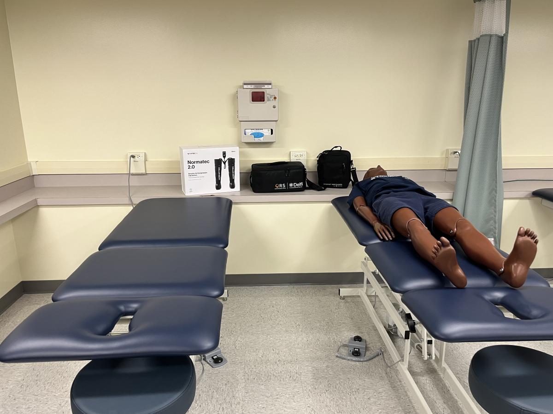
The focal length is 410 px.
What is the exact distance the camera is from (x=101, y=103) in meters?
2.76

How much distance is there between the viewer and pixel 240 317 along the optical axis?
98.1 inches

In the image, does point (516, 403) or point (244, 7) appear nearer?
point (516, 403)

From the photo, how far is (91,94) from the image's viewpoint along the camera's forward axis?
273 cm

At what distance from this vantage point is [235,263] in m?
2.81

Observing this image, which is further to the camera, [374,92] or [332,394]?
[374,92]

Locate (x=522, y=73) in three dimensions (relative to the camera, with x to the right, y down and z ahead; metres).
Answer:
(1.67, -0.91, 2.80)

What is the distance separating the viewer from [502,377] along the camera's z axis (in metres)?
1.31

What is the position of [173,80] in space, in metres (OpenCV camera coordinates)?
(-0.69, -0.84, 2.75)

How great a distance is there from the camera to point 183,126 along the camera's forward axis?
111 inches

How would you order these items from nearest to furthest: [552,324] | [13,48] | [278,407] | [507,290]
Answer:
[552,324], [507,290], [278,407], [13,48]

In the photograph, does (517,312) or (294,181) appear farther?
(294,181)

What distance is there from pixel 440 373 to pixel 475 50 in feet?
6.03

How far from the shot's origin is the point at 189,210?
224cm

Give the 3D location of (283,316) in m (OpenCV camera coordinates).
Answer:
(0.04, 0.66, 2.49)

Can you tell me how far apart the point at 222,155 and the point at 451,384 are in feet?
5.78

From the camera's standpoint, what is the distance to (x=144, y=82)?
2740mm

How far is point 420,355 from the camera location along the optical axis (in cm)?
210

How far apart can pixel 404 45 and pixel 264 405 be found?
2347 millimetres

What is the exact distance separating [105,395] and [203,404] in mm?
745

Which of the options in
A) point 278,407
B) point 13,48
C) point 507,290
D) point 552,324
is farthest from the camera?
point 13,48

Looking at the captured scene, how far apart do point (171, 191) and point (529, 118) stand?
252 cm

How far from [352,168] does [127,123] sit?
1559 mm
